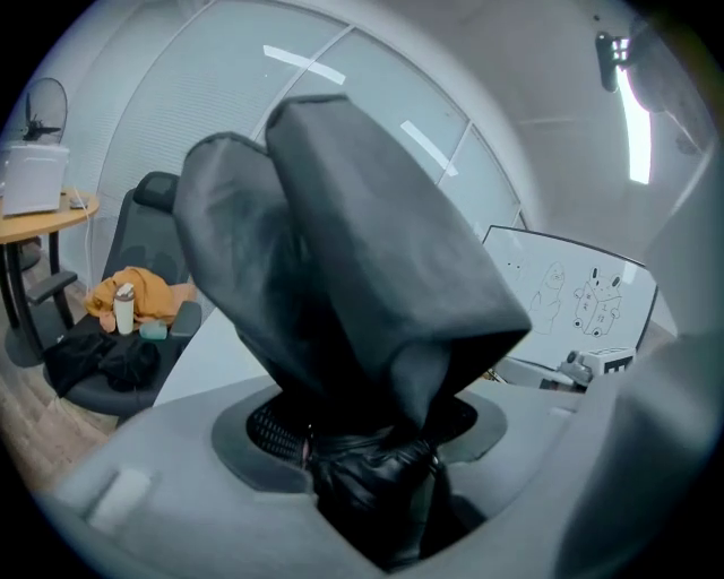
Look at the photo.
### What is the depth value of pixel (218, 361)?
27.2 centimeters

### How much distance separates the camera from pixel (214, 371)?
24.7 centimeters

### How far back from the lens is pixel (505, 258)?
100.4 centimeters

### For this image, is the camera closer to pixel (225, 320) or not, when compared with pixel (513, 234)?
Yes

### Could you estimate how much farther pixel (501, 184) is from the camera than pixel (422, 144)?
35.4 centimeters

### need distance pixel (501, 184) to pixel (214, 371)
227.7 centimeters

